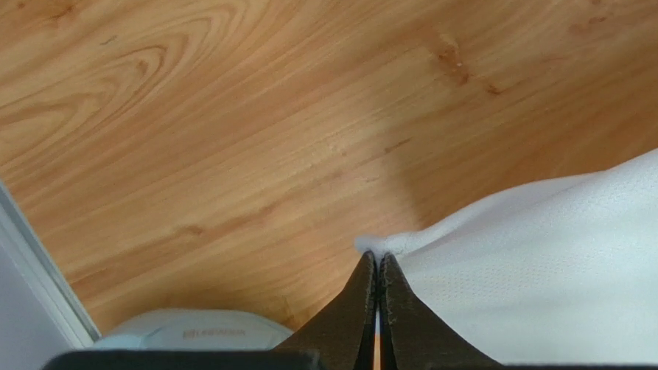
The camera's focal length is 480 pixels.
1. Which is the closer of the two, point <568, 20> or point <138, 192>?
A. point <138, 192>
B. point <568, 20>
B
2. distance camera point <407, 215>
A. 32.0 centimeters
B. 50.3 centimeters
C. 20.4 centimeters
A
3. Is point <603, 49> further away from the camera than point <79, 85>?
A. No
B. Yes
A
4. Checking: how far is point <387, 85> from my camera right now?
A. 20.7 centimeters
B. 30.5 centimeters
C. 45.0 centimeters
B
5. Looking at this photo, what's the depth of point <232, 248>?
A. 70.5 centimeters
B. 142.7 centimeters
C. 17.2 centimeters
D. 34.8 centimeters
D
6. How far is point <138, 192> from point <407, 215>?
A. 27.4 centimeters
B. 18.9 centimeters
B
